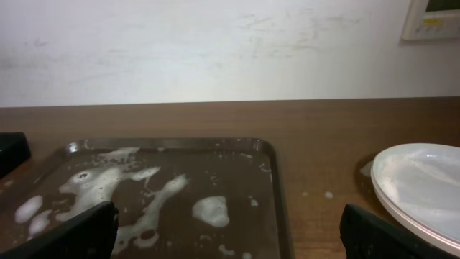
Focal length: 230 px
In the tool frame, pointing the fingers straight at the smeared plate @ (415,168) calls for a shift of 27.3 cm to the right and 12.2 cm down.
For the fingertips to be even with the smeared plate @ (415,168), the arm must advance 21.3 cm.
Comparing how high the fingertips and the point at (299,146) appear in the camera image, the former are lower.
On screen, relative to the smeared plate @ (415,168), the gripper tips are lower.
